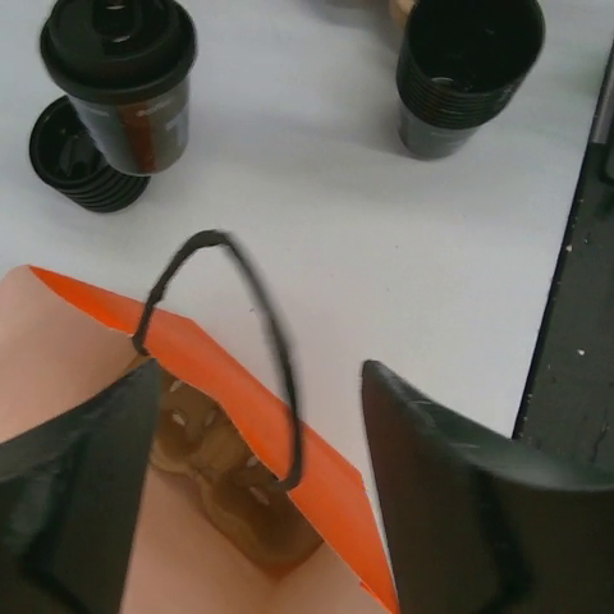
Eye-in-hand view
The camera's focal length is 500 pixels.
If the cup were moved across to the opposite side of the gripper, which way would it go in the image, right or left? Right
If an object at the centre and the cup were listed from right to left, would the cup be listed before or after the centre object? After
